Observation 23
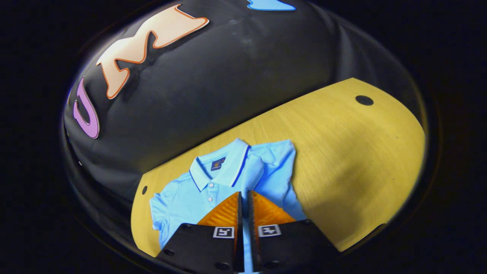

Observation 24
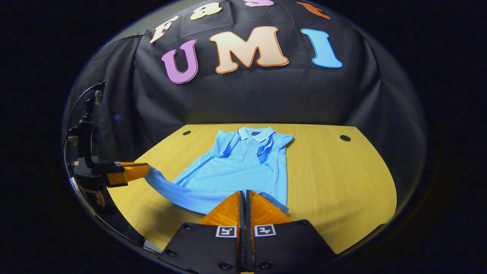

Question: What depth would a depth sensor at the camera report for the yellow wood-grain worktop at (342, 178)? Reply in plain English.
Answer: That's 22.4 centimeters.

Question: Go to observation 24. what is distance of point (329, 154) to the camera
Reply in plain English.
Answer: I'd estimate 32.5 centimeters.

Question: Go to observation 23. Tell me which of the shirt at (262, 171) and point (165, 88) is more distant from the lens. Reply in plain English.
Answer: That's point (165, 88).

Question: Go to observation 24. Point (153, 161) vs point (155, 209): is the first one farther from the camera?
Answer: yes

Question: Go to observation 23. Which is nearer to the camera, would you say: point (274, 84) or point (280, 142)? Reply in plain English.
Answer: Point (280, 142) is closer.

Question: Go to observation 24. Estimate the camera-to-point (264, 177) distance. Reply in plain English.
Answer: 29.7 centimeters from the camera.

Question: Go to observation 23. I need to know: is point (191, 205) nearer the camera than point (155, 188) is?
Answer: yes

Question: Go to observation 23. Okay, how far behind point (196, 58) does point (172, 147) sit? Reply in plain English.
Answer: Looks like 14.7 centimeters.

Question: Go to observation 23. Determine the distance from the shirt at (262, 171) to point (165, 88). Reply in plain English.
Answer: 29.0 centimeters or so.

